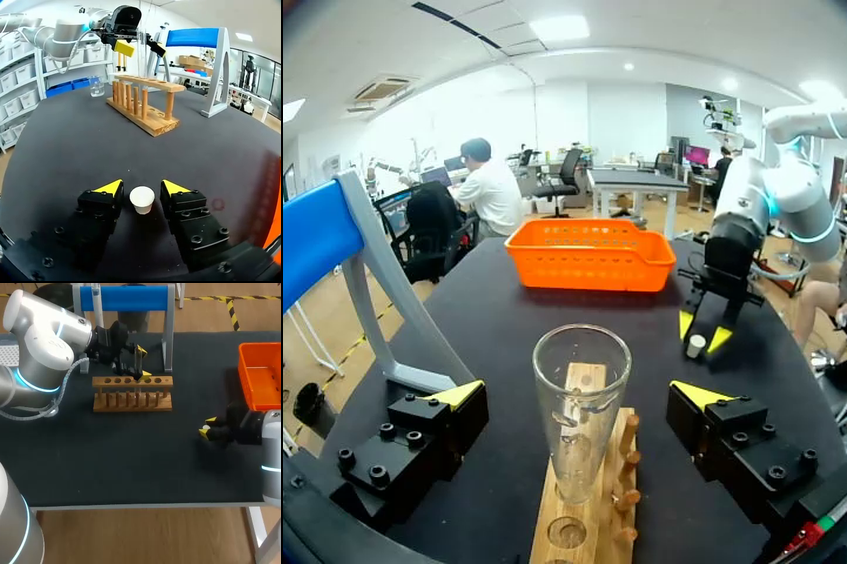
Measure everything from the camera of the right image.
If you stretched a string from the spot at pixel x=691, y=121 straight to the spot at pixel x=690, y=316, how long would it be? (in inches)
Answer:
215.9
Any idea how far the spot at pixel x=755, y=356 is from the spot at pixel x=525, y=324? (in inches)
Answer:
14.0
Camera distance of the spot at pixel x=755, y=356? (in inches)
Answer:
10.8
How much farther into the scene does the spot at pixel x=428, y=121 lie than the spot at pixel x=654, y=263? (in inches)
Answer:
164.0
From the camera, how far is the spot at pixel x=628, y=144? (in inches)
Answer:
172.1
